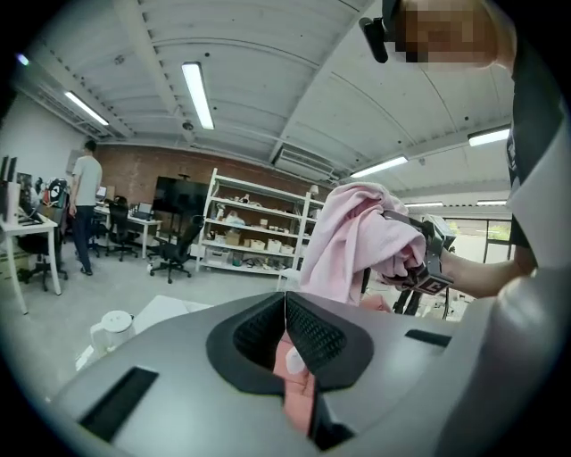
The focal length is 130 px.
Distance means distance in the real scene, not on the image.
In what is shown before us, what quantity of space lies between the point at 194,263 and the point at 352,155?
14.660ft

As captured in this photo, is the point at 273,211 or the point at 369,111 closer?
the point at 369,111

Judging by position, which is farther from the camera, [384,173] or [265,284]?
[384,173]

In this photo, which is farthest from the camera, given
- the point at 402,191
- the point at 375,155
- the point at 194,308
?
the point at 402,191

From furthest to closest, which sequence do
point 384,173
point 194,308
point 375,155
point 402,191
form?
point 402,191, point 384,173, point 375,155, point 194,308

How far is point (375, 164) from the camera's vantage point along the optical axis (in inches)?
89.13

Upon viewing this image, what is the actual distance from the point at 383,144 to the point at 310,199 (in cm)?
196.4

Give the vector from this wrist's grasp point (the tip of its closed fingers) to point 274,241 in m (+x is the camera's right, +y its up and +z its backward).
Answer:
(-0.238, -0.354, -2.934)

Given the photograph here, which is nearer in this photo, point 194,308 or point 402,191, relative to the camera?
point 194,308

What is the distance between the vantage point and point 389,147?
2.068 m

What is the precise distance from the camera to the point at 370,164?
2746 millimetres

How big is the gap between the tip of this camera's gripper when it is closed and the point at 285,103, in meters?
2.522

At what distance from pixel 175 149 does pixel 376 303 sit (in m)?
4.775

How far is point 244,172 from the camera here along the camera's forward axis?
3.422 metres

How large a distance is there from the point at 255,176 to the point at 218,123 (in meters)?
1.631

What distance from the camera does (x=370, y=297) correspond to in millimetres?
671

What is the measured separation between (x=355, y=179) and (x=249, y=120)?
3.514 meters

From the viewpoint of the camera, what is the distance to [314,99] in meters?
1.538

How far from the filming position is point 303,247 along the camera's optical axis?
3.156 meters

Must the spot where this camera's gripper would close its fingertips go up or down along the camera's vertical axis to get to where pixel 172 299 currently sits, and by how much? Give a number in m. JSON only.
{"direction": "down", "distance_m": 0.570}

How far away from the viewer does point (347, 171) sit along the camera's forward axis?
11.293ft

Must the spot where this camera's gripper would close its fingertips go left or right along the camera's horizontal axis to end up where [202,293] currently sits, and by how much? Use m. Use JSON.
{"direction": "left", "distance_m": 1.276}

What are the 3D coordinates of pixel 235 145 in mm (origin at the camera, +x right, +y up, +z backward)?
(-1309, 2104, -3246)

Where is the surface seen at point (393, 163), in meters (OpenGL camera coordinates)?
(2.009, 1.099, -1.956)

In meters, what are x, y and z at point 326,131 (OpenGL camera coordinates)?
(0.791, 1.747, -2.212)

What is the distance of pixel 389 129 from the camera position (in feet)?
5.412

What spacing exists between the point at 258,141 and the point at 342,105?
2.071 m
